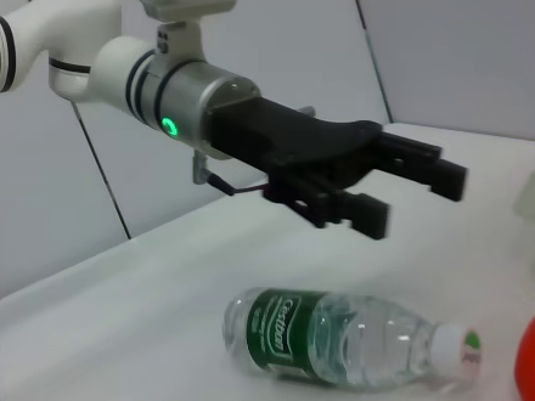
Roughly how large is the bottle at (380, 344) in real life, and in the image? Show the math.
Physical size ≈ 18.1 cm
Opposite edges: (224, 330), (479, 353)
Size in pixels = sqrt((479 - 224)^2 + (353 - 330)^2) = 256 px
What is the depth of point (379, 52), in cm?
100.2
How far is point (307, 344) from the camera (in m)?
0.482
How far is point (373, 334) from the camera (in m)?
0.461
